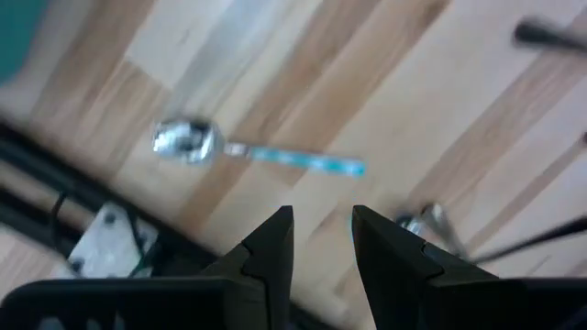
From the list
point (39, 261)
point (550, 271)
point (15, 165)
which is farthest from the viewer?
point (550, 271)

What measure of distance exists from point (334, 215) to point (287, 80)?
130 mm

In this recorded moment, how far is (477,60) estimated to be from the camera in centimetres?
24.2

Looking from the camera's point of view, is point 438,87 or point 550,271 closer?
point 438,87

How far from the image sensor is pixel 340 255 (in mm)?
294

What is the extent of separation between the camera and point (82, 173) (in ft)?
0.832

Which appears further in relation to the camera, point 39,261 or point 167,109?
point 39,261

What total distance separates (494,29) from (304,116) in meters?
0.167

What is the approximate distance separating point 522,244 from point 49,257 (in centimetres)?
45.6

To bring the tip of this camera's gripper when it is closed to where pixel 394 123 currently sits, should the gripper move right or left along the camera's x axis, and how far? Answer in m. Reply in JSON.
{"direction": "right", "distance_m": 0.075}

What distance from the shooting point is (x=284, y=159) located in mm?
258

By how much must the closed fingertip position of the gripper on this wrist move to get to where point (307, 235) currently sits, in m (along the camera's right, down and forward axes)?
(0.001, 0.045, 0.175)

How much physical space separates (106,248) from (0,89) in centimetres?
15.0

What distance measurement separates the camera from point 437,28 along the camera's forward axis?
23.3cm

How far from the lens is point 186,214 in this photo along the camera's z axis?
273mm

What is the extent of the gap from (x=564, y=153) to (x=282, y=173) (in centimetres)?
26.1

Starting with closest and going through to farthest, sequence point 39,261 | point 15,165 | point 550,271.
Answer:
point 15,165 < point 39,261 < point 550,271

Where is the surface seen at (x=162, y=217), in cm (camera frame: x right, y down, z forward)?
(-12.3, 4.6, 27.2)

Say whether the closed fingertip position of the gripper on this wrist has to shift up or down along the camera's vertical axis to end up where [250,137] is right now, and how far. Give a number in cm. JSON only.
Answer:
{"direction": "up", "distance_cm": 4.6}

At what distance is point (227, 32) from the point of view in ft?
0.745

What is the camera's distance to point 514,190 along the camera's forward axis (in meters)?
0.281

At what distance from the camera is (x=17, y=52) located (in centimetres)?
22.1

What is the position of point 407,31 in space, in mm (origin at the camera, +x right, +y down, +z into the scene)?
(88, -108, 233)

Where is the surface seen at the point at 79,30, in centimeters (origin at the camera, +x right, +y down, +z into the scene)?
(-16.4, -10.4, 22.2)

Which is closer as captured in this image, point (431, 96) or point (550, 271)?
point (431, 96)

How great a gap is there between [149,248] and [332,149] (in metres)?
0.181

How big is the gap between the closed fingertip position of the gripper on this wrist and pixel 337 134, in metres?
0.156
